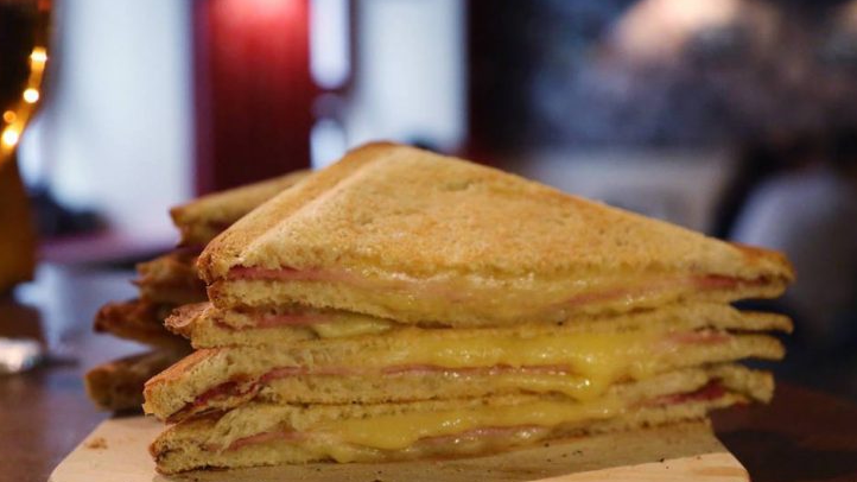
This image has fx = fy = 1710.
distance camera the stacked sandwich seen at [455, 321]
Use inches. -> 16.6 inches
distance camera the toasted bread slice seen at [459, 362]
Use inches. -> 16.7 inches
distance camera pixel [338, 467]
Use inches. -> 16.3 inches
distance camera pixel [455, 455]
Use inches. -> 16.7 inches
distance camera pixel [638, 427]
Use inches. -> 17.6 inches
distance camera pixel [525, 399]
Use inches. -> 17.0 inches
